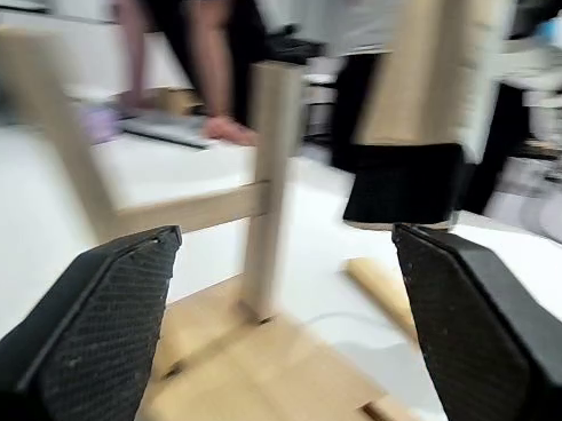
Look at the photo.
Question: How far is point column 95, row 283 from where the picture was taken?
Answer: About 62 millimeters

Question: How far is point column 103, row 340 from me, looking through this camera?
Answer: About 62 millimeters

Question: Give me the difference in range between point column 131, row 6 and point column 361, row 397, the first being farther.
Answer: About 746 millimeters

Question: What depth would a depth sensor at the camera report for point column 260, row 184?
Answer: About 228 millimeters

Question: Estimate, in the real 3D scene, the distance from point column 95, row 283 to point column 297, row 368.
Answer: About 226 millimeters

Question: Let me know the depth of point column 297, row 368.
Answer: About 257 millimeters

Question: How far into the scene is point column 488, row 280, counting from the camera?
Answer: About 63 millimeters

Question: Compute the norm of the vector from point column 488, row 280 to point column 361, row 397.
Answer: About 213 millimeters

